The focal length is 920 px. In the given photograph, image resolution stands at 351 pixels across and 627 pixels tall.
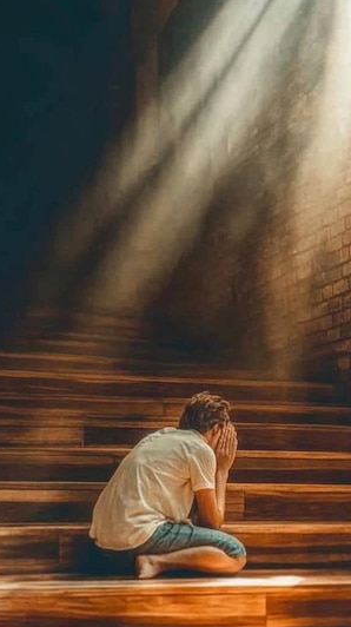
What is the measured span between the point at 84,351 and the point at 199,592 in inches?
121

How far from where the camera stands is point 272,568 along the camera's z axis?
3.65 metres

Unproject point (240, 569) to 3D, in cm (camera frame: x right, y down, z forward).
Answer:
(25, 98, 348)

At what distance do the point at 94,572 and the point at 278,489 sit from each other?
1.02m

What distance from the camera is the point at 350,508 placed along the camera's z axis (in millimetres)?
4131

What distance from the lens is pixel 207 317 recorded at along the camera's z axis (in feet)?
24.4

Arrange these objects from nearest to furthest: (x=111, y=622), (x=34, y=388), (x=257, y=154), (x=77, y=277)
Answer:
(x=111, y=622) < (x=34, y=388) < (x=257, y=154) < (x=77, y=277)

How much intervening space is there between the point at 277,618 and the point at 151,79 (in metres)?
6.40

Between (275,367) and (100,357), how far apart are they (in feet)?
3.95

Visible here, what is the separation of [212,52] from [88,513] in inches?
189

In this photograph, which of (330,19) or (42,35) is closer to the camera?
(330,19)

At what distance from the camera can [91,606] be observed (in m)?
3.07

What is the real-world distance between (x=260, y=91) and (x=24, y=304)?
246cm

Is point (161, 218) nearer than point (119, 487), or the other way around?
point (119, 487)

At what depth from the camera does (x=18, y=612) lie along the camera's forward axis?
3.05 meters

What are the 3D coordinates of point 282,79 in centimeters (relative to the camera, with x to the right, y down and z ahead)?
(72, -157, 620)

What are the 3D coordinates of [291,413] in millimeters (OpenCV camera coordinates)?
(637, 547, 5032)

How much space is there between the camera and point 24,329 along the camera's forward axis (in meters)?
6.32

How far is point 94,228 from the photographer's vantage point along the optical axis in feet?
27.4

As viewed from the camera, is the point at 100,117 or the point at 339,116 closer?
the point at 339,116

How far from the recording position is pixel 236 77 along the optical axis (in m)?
7.03

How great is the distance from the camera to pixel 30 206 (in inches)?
335

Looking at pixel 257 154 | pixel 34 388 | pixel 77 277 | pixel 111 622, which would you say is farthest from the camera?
pixel 77 277
